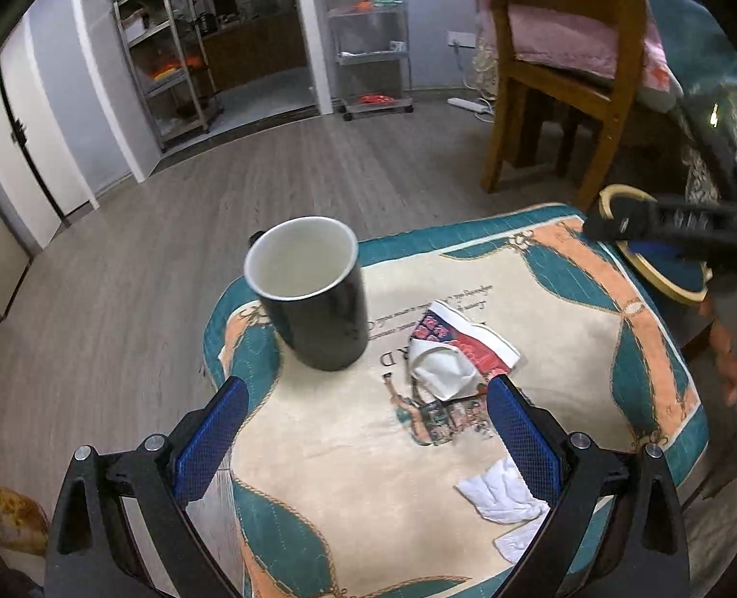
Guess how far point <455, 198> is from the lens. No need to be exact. 79 cm.
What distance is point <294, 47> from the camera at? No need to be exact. Point <294, 47> sits about 217 cm away.
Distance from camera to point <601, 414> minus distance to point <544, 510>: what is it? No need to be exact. Point <601, 414> is 5 cm farther back.
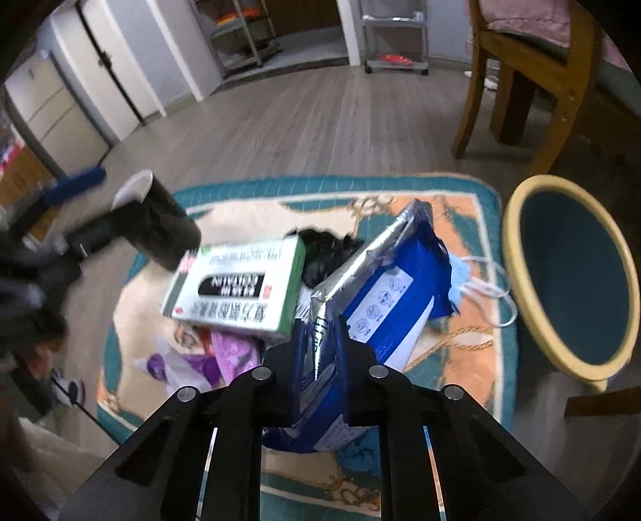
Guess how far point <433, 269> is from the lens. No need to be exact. 14 cm.
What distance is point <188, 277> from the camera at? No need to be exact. Point <188, 277> sits about 20 cm away.
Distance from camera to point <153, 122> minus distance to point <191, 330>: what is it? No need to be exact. Point <153, 122> is 129 cm farther back.
